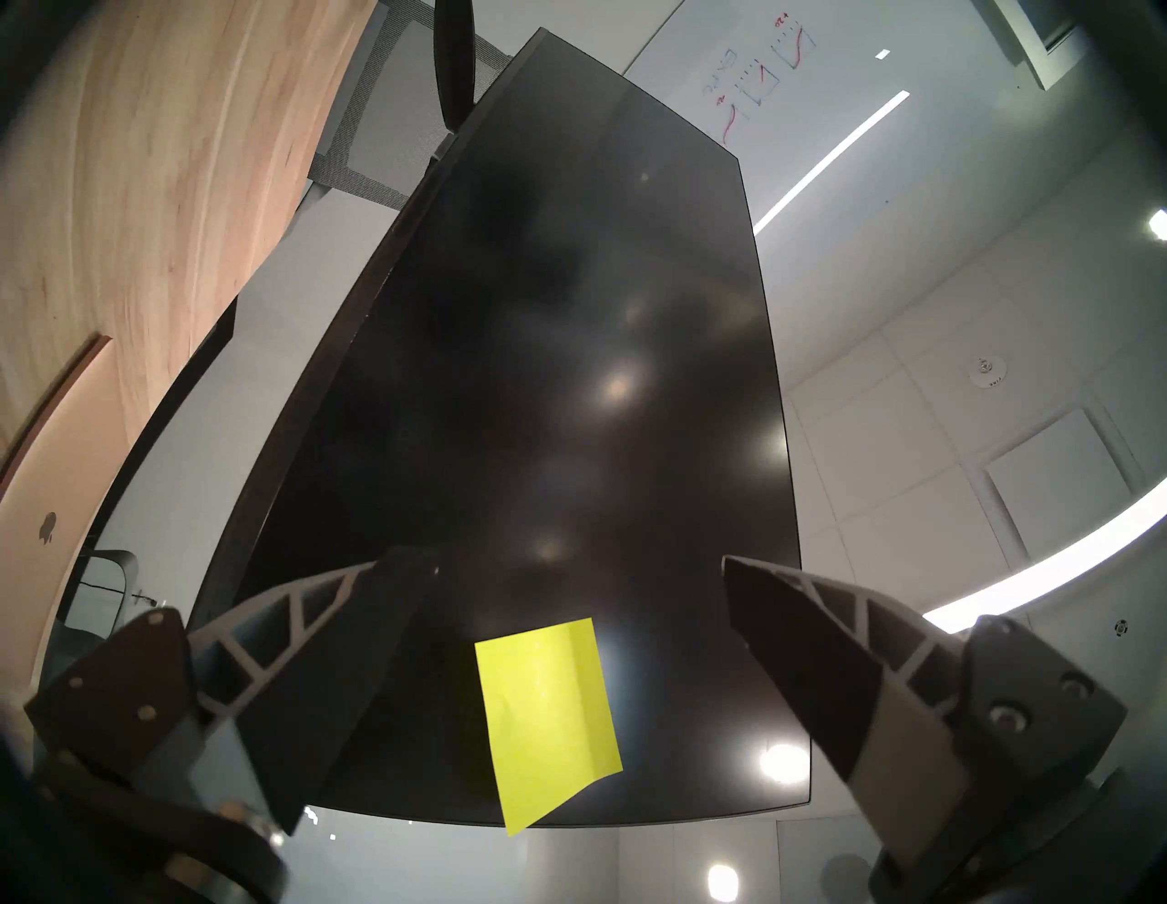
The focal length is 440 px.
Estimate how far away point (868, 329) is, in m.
2.21
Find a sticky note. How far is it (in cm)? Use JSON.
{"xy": [548, 719], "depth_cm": 18.8}
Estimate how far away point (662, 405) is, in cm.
32.5
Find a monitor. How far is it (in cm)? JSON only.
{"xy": [538, 378], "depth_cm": 27.6}
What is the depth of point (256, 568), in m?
0.16
